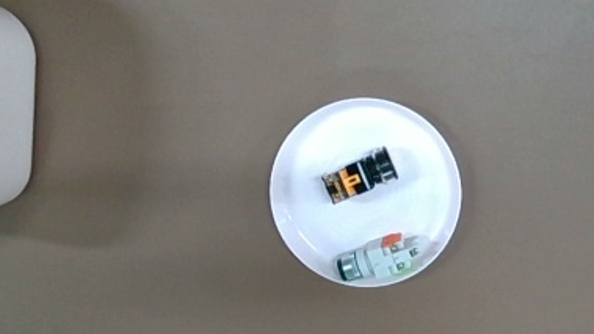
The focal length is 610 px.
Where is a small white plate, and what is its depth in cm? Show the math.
Position in the image: (420, 201)
Endpoints: (270, 192), (459, 192)
Span in pixels = 459 - 270 = 189 px
Real span ≈ 18.3 cm
Depth = focal length * real span / span in pixels = 610 * 18.3 / 189 = 59.1 cm
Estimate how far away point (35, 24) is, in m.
0.585
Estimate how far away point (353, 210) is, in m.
0.596
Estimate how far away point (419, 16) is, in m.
0.561
